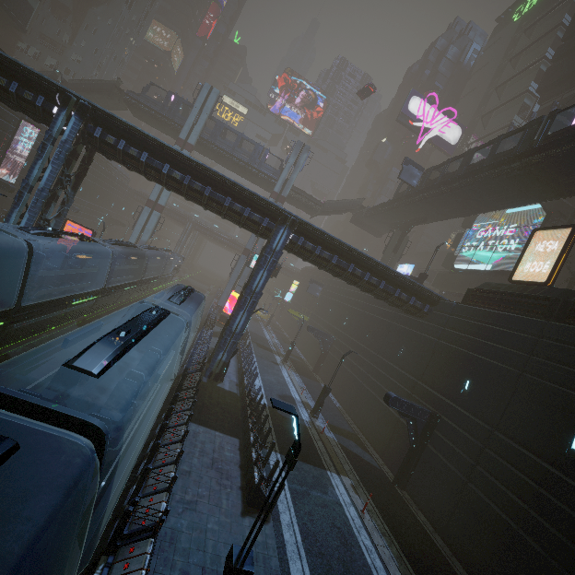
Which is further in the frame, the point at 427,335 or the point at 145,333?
the point at 427,335

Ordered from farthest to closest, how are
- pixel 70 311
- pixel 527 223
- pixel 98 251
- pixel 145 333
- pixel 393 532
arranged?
pixel 527 223 > pixel 98 251 > pixel 70 311 > pixel 393 532 > pixel 145 333

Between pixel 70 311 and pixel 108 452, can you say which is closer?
pixel 108 452

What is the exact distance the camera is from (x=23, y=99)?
53.4 feet

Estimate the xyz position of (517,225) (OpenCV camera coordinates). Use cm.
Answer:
(2464, -666, 3175)

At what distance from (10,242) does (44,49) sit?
225 ft

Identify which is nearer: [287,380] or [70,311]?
[70,311]

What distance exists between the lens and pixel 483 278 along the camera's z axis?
3302 centimetres

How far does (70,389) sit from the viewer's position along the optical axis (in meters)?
6.46

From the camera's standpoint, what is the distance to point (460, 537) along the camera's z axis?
45.3ft

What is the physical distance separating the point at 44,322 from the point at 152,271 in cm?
2069

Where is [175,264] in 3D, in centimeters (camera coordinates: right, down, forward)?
(-1756, -367, 4623)

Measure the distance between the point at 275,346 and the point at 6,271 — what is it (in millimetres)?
30251

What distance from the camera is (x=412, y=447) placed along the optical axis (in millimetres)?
17433

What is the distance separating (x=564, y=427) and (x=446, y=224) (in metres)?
45.4

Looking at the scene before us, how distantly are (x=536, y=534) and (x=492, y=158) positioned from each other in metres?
25.5

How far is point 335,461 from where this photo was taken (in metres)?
16.9

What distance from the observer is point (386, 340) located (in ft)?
85.4

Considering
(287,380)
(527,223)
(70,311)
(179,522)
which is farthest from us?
(527,223)

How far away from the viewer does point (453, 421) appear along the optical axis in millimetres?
16614

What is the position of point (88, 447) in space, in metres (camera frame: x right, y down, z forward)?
(-2.66, 2.15, 3.93)

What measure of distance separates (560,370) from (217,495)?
1526 cm

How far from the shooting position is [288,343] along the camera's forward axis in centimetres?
4611
